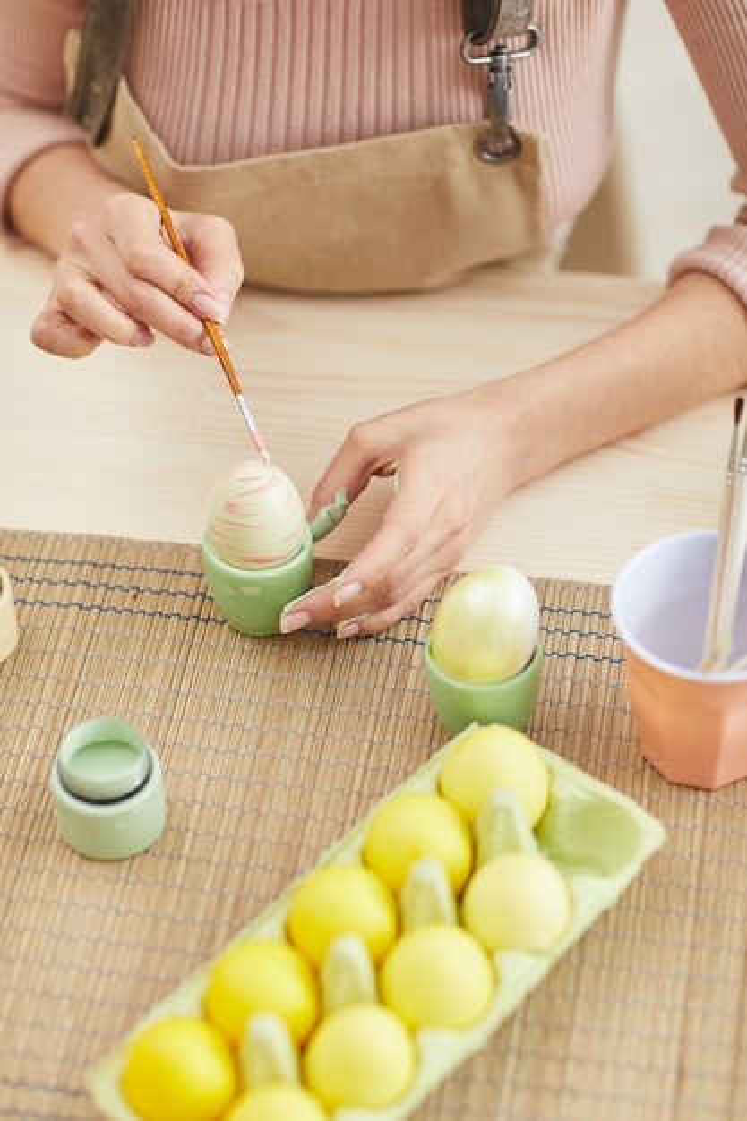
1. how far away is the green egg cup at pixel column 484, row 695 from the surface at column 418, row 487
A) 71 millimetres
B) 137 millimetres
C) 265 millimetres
B
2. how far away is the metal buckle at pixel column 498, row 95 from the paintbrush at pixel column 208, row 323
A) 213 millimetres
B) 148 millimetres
A
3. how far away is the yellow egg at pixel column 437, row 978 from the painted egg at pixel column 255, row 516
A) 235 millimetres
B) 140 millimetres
A
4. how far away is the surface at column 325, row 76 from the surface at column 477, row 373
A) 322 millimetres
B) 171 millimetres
B
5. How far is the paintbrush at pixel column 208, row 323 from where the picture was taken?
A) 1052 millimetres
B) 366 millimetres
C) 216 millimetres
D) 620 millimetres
A
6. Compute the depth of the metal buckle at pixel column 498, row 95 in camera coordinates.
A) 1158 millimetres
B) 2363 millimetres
A
